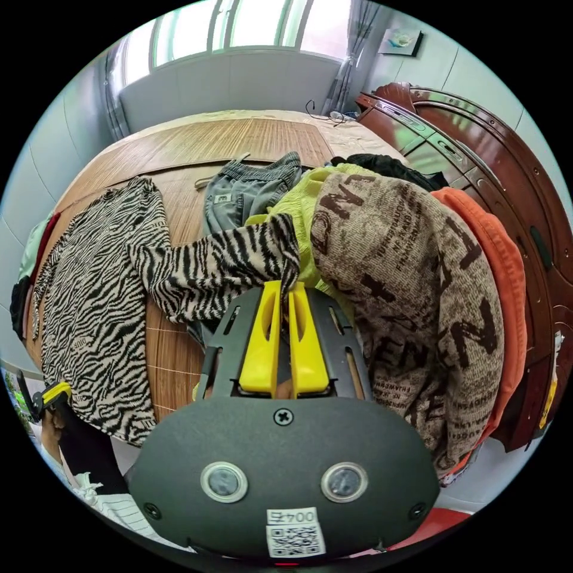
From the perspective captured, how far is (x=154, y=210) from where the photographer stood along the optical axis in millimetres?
296

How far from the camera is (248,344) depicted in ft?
0.249

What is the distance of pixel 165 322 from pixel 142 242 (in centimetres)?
18.8

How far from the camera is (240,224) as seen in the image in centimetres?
23.3

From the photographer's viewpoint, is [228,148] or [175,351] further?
[228,148]

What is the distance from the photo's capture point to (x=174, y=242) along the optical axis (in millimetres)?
294

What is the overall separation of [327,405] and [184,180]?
56.3cm

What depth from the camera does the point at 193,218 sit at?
0.317m

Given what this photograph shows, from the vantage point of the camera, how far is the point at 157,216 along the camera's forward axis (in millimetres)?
290

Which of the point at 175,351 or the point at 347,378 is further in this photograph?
the point at 175,351

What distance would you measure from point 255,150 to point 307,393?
646mm

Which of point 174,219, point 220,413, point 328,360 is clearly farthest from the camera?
point 174,219

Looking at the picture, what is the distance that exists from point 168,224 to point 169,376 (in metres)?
0.319

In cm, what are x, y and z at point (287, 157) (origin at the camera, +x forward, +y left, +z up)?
(31.8, 0.1, 31.1)

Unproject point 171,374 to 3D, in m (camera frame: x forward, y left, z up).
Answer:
(0.212, 0.192, -0.136)

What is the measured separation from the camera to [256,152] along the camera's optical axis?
43.3 centimetres

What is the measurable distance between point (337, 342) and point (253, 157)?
57.2cm

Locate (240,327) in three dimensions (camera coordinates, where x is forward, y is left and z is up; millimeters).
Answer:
(82, 25, -19)

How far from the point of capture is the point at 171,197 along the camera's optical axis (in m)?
0.332

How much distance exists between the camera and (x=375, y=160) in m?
0.337

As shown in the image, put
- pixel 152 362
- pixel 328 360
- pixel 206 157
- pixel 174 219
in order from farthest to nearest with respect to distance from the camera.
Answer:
pixel 206 157 → pixel 174 219 → pixel 152 362 → pixel 328 360

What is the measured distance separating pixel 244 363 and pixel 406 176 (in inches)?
21.11

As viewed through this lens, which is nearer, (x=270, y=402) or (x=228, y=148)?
(x=270, y=402)
